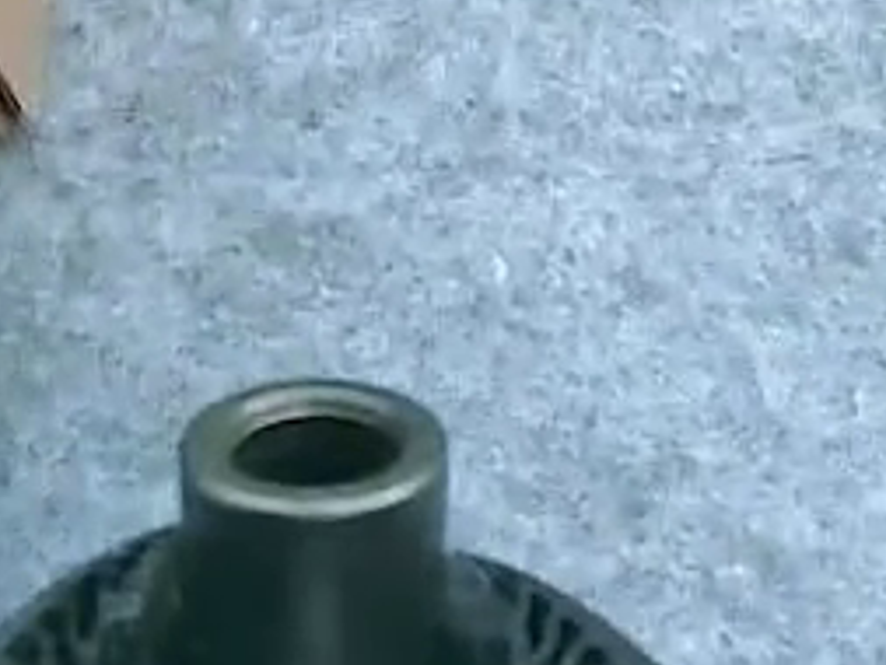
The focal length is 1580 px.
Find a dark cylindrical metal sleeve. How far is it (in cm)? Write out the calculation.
Pixel: (309, 551)
Endpoints: (191, 641), (432, 649)
Size in pixels = √((432 − 191)² + (649 − 641)²) = 241 px
Physical size ≈ 1.7 cm
Depth = focal length × physical size ÷ size in pixels = 1580 × 1.7 ÷ 241 = 11.1 cm
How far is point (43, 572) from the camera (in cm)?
18.4
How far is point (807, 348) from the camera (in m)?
0.188
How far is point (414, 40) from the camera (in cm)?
20.7
